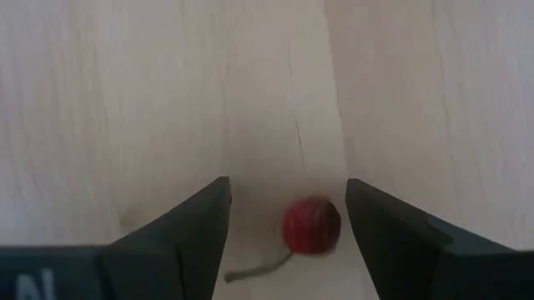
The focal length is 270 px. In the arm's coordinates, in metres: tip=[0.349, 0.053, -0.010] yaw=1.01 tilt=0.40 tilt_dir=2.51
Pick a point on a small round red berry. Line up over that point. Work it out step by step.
Small round red berry: pixel (311, 225)
Going straight down, the gripper lands at: (292, 193)
Offset right in the image: about 0.007 m
Offset up in the image: about -0.011 m
Image right, in the arm's axes = (cos(yaw), sin(yaw)) = (cos(1.01), sin(1.01)) = (0.532, 0.847)
Image up, in the arm's axes = (-sin(yaw), cos(yaw)) = (-0.847, 0.532)
Move = offset right * image right + offset up * image up = 0.007 * (0.532, 0.847) + (-0.011) * (-0.847, 0.532) = (0.013, 0.000) m
Target = tip + move = (0.349, 0.053) + (0.013, 0.000) = (0.362, 0.053) m
Length of the move = sqrt(0.013^2 + 0.000^2) = 0.013 m
Lined up already (within 0.02 m)? 0.013 < 0.02, so yes
